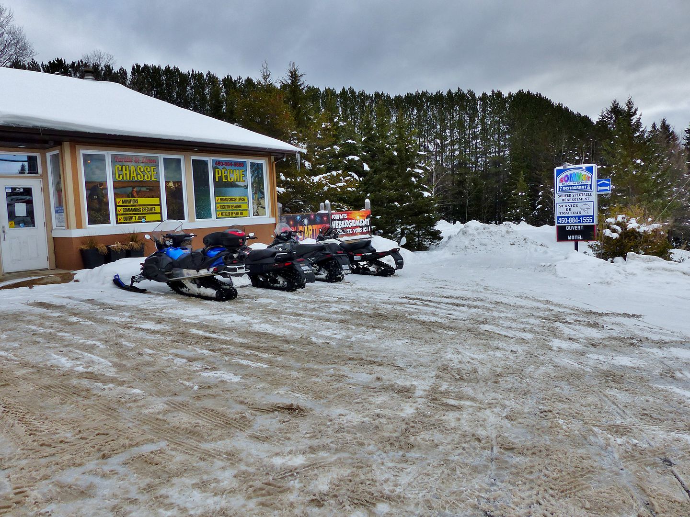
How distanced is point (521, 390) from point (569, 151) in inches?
1980

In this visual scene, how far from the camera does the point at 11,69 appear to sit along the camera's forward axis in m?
13.3

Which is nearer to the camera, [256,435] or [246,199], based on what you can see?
[256,435]

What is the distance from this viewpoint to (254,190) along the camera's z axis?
1424 centimetres

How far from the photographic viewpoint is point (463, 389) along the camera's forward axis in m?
3.50

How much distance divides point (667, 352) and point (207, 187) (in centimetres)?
1125

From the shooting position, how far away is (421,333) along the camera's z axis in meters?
5.21

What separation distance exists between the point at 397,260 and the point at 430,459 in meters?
8.26

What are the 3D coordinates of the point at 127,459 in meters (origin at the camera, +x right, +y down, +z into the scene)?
(-1.13, 1.05, 2.47)

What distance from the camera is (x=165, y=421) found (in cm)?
292

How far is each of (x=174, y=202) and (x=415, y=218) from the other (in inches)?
421

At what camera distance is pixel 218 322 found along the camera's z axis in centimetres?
566

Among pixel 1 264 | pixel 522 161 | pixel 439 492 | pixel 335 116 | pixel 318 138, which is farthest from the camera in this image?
pixel 522 161

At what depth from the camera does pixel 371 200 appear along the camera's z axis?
22188 millimetres

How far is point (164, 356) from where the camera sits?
4.27 meters

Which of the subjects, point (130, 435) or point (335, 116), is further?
point (335, 116)

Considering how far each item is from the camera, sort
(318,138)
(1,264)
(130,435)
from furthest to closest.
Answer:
(318,138) > (1,264) > (130,435)

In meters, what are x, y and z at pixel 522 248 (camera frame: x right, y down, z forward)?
(5.23, -0.29, 14.03)

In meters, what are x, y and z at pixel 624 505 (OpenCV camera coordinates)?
(1.25, 1.11, 2.12)

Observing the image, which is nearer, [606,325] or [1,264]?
[606,325]

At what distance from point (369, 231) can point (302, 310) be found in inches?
369

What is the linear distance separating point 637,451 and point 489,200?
145 ft

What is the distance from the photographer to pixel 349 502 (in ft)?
7.00
